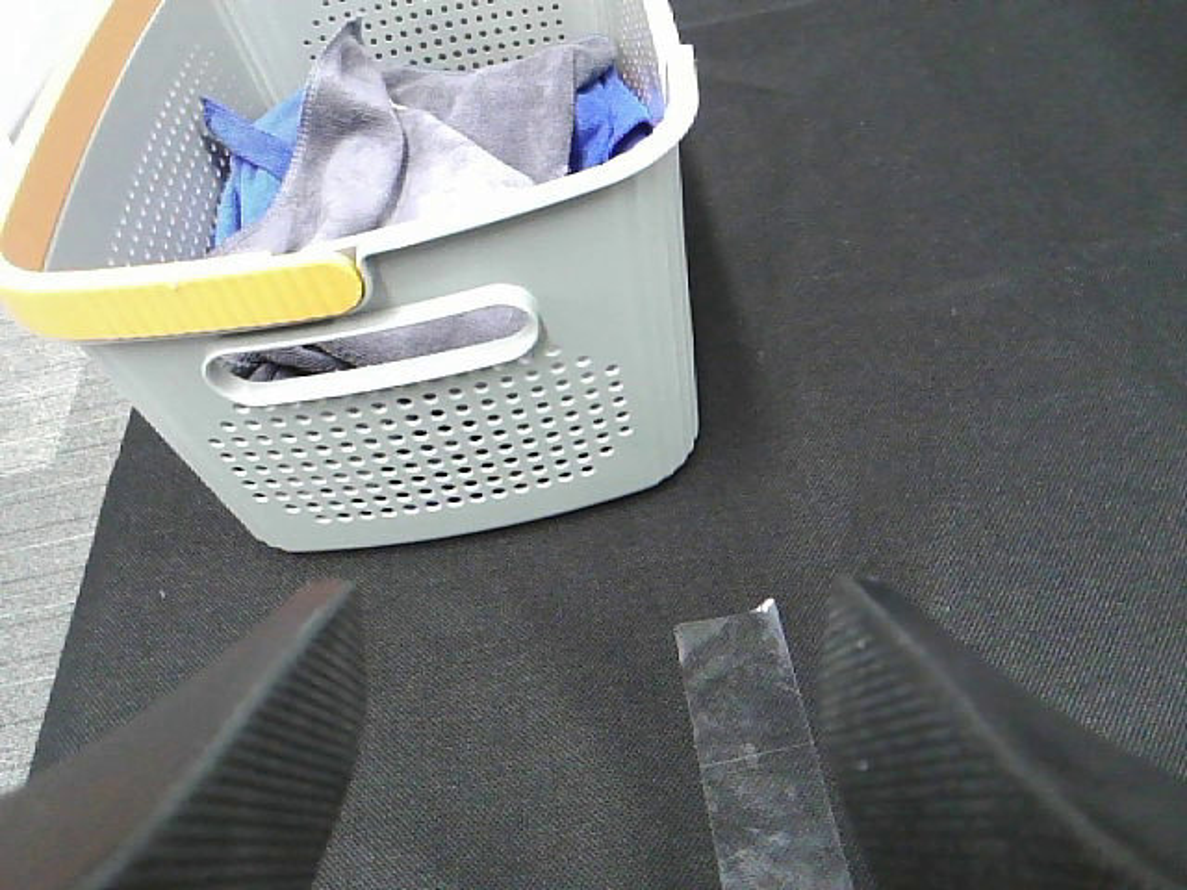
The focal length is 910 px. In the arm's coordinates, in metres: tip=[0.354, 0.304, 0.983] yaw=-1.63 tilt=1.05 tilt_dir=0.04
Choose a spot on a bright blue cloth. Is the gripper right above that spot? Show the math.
Bright blue cloth: at (612, 112)
Spot straight below the gripper: below the picture
Error right in the picture ≈ -0.015 m
Error up in the picture ≈ 0.403 m
Picture right, in the arm's axes = (cos(yaw), sin(yaw)) = (cos(-1.63), sin(-1.63)) = (-0.059, -0.998)
Picture up, in the arm's axes = (-sin(yaw), cos(yaw)) = (0.998, -0.059)
Move = error right × picture right + error up × picture up = -0.015 × (-0.059, -0.998) + 0.403 × (0.998, -0.059) = (0.403, -0.009) m
Goal = tip + move = (0.354, 0.304) + (0.403, -0.009) = (0.757, 0.295) m
Distance to move = √(0.403² + (-0.009)²) = 0.403 m
Lined up (within 0.02 m)? 0.403 ≥ 0.02, so no
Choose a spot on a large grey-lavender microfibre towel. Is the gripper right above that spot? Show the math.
Large grey-lavender microfibre towel: at (436, 151)
Spot straight below the gripper: below the picture
Error right in the picture ≈ -0.108 m
Error up in the picture ≈ 0.363 m
Picture right, in the arm's axes = (cos(yaw), sin(yaw)) = (cos(-1.63), sin(-1.63)) = (-0.059, -0.998)
Picture up, in the arm's axes = (-sin(yaw), cos(yaw)) = (0.998, -0.059)
Move = error right × picture right + error up × picture up = -0.108 × (-0.059, -0.998) + 0.363 × (0.998, -0.059) = (0.369, 0.086) m
Goal = tip + move = (0.354, 0.304) + (0.369, 0.086) = (0.723, 0.390) m
Distance to move = √(0.369² + 0.086²) = 0.379 m
Lined up (within 0.02 m)? 0.379 ≥ 0.02, so no
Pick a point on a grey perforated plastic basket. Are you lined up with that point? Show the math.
Grey perforated plastic basket: at (485, 447)
Spot straight below the gripper: below the picture
Error right in the picture ≈ -0.074 m
Error up in the picture ≈ 0.180 m
Picture right, in the arm's axes = (cos(yaw), sin(yaw)) = (cos(-1.63), sin(-1.63)) = (-0.059, -0.998)
Picture up, in the arm's axes = (-sin(yaw), cos(yaw)) = (0.998, -0.059)
Move = error right × picture right + error up × picture up = -0.074 × (-0.059, -0.998) + 0.180 × (0.998, -0.059) = (0.184, 0.063) m
Goal = tip + move = (0.354, 0.304) + (0.184, 0.063) = (0.538, 0.367) m
Distance to move = √(0.184² + 0.063²) = 0.194 m
Lined up (within 0.02 m)? 0.194 ≥ 0.02, so no
